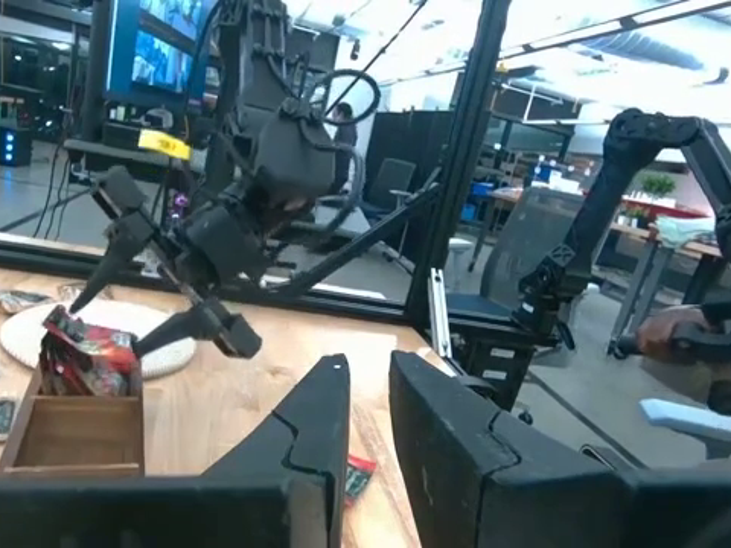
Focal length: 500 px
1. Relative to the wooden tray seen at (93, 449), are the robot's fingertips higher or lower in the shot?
In the shot, the robot's fingertips appear higher than the wooden tray seen at (93, 449).
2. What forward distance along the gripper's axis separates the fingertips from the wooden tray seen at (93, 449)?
0.157 meters or so.
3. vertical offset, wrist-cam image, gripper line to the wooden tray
Should be 0.151 meters down.
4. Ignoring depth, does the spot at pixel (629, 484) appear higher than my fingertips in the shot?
No.
